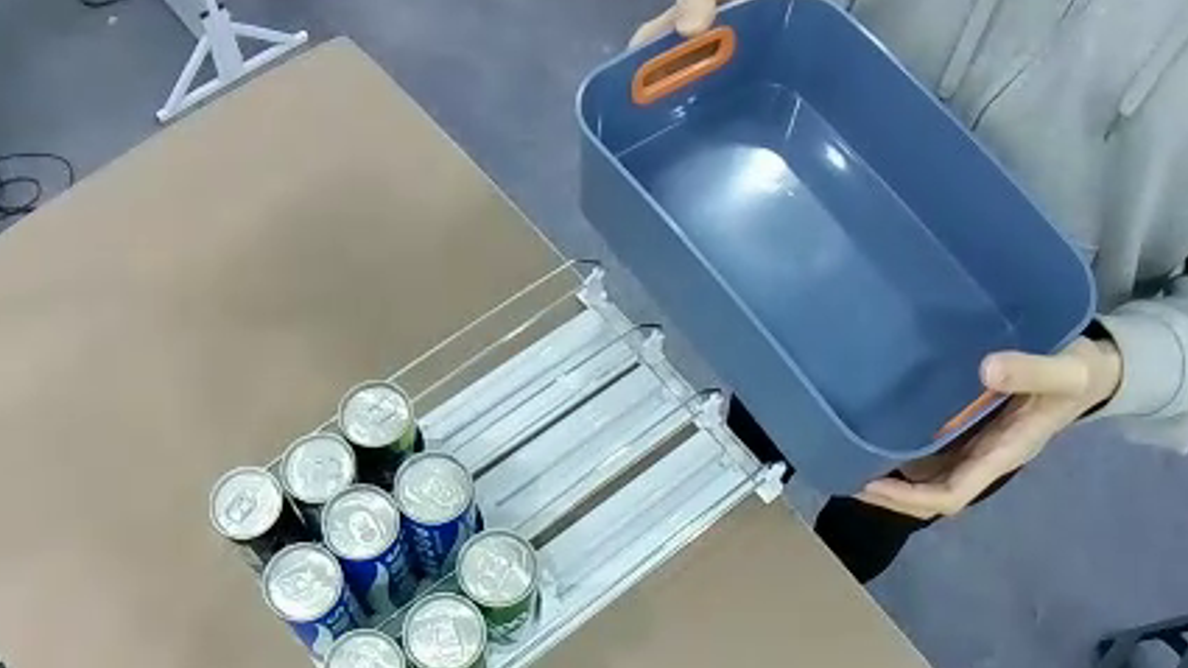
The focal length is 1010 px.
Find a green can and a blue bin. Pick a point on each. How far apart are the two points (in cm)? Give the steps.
Green can: at (443, 633), depth ≈ 61.2 cm
Blue bin: at (809, 213), depth ≈ 62.0 cm
Difference across the image ≈ 35.2 cm
Depth difference = 62.0 - 61.2 = 0.8 cm
Total distance = √(difference across the image² + depth difference²) = √(35.2² + 0.8²) = 35.2 cm
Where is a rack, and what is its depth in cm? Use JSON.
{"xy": [596, 454], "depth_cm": 80.9}
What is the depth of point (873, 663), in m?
0.76
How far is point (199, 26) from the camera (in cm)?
192.2
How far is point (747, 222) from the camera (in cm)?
61.5
